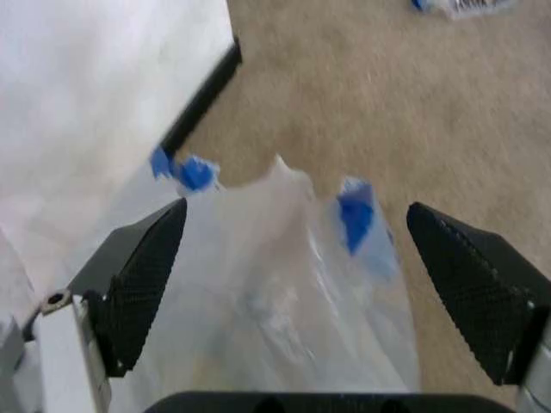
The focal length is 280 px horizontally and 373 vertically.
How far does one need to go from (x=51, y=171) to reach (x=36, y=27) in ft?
0.47

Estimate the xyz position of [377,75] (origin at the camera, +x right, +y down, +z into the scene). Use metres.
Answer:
(0.234, -0.226, 0.628)

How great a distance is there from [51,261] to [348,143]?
1.810 ft

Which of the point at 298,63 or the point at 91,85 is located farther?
the point at 298,63

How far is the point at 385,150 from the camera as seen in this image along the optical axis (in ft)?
1.83

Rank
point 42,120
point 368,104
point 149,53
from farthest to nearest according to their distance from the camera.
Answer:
1. point 368,104
2. point 149,53
3. point 42,120

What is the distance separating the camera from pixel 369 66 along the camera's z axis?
2.099ft

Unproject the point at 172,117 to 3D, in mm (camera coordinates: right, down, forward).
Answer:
(-204, -138, 560)

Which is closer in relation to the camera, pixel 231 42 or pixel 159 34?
pixel 159 34

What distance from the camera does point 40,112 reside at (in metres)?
0.36

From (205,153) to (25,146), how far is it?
0.30 meters

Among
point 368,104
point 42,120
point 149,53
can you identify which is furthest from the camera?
point 368,104

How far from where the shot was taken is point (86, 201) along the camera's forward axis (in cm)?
46.0

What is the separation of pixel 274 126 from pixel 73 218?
39.2 cm

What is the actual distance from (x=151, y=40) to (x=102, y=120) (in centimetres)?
12.5

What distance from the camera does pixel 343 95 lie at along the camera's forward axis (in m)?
0.62

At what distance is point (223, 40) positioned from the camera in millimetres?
608

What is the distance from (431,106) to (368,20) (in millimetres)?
239

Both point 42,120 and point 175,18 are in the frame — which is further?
point 175,18

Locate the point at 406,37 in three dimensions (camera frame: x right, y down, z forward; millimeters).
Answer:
(315, -305, 658)

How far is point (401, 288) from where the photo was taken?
1.516 feet

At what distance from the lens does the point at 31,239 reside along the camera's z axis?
1.329 ft

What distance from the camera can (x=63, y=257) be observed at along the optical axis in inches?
18.15
